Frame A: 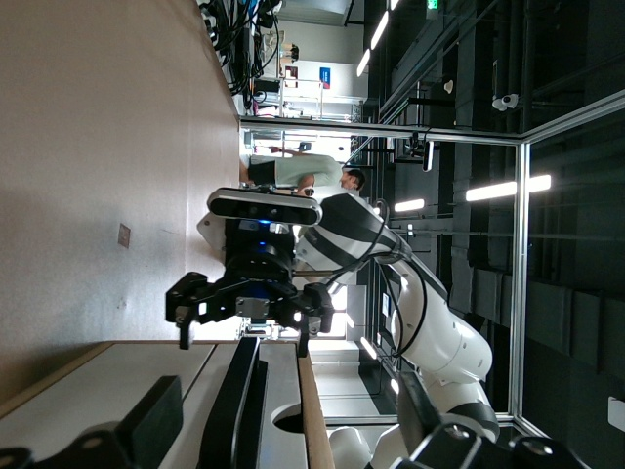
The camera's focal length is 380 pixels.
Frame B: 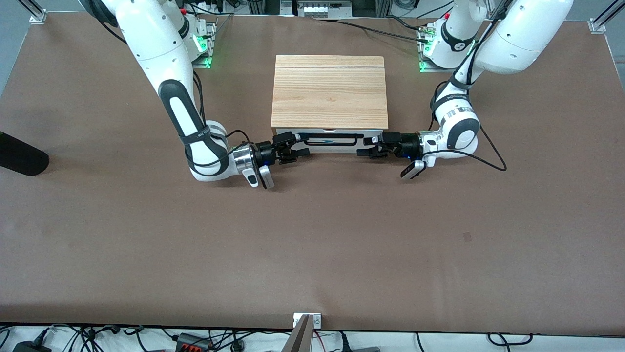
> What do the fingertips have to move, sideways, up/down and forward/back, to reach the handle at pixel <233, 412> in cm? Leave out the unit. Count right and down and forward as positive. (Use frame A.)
-2.8, 2.0, 1.1
